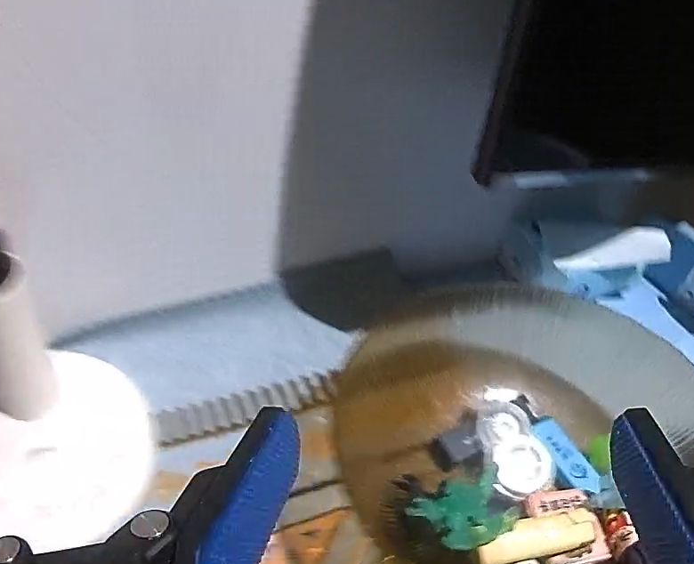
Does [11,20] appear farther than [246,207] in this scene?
No

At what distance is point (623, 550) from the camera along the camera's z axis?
258mm

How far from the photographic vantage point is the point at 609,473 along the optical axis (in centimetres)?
32.2

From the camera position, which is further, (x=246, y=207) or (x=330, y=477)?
(x=246, y=207)

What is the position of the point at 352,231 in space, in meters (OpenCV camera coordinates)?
(0.004, -0.041, 0.446)

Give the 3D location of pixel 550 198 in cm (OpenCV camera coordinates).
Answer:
(20.5, -8.5, 52.4)

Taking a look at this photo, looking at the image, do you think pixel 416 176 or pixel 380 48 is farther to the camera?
pixel 416 176

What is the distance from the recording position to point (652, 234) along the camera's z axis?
478 millimetres

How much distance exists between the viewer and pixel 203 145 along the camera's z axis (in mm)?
345

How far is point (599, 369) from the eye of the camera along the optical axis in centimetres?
38.9

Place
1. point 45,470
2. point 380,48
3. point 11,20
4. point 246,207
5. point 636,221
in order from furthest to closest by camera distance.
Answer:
point 636,221 → point 246,207 → point 380,48 → point 45,470 → point 11,20

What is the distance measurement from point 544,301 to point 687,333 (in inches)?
9.09

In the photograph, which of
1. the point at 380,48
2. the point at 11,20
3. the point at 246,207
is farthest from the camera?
the point at 246,207

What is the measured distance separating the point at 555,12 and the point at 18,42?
30.7cm

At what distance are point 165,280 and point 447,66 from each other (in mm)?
263

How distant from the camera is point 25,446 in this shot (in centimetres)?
29.4

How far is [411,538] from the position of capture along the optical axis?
28.0 centimetres

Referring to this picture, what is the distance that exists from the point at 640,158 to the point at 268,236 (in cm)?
29.4

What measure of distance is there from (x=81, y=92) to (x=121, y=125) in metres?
0.04

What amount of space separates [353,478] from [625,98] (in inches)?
11.82

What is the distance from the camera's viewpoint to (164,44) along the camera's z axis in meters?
0.29

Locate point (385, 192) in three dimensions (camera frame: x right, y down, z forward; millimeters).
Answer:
(30, -72, 436)

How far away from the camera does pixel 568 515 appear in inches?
10.80
